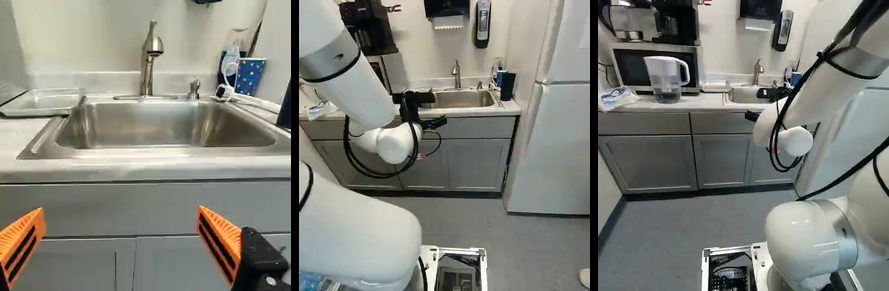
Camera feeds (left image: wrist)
### Measure the width of the smaller blue patterned cup located at (250, 76) from the image. Use a full sentence.
The width of the smaller blue patterned cup located at (250, 76) is 8.1 centimeters.

